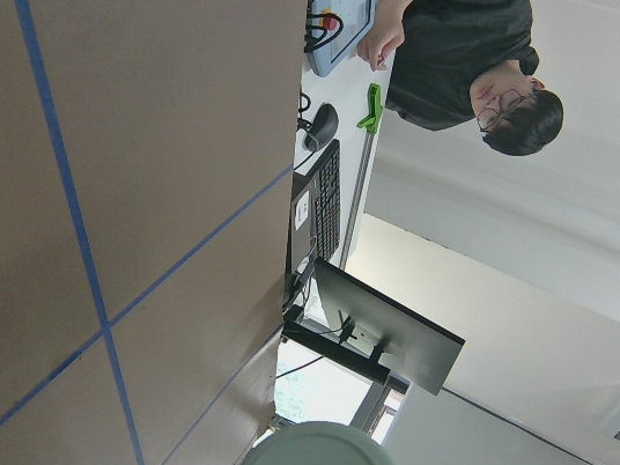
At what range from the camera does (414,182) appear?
2.65 metres

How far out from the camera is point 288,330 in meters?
1.27

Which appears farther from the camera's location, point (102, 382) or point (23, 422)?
point (102, 382)

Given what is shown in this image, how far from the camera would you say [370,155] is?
1.55 metres

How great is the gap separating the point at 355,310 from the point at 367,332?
0.339ft

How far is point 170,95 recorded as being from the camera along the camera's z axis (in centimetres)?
52.6

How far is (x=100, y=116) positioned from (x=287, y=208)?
1.575ft

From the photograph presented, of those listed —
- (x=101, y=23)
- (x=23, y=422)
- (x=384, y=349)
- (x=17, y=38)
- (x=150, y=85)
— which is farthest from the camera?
(x=384, y=349)

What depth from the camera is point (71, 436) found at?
0.61m

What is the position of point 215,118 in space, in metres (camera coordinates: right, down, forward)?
(-0.108, -0.131, 0.612)

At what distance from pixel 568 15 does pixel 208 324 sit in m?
2.18

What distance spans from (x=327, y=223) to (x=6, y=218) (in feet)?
3.46

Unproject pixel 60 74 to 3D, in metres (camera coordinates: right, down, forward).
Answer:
(-0.191, -0.121, 0.404)

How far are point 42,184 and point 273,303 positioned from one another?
2.122 ft

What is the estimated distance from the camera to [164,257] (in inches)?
24.98

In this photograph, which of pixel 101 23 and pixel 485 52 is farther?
pixel 485 52

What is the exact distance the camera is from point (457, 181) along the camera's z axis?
2.62 metres

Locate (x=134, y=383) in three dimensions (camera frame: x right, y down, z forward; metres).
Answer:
(-0.228, 0.196, 0.696)

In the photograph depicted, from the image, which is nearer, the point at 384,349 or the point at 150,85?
the point at 150,85

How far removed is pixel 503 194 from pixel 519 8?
1338 millimetres

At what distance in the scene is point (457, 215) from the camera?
254.4 centimetres

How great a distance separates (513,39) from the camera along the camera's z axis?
4.601ft

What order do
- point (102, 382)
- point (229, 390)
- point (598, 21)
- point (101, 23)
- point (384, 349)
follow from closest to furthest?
point (101, 23) < point (102, 382) < point (229, 390) < point (384, 349) < point (598, 21)
